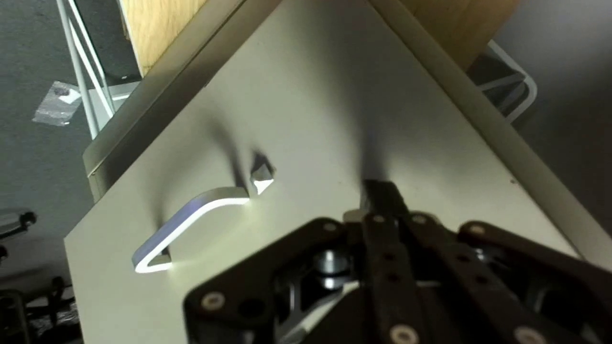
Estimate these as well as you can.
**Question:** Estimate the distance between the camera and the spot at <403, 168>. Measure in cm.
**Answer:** 18.6

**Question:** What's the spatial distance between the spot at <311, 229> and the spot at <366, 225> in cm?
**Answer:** 2.0

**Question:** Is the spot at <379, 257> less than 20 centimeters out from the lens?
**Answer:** yes

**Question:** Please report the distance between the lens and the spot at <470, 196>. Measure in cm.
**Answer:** 17.1

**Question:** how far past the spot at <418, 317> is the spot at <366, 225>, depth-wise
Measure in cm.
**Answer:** 5.0

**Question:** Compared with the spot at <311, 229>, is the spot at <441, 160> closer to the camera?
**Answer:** no

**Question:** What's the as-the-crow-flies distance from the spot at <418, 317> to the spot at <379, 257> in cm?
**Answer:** 2.5

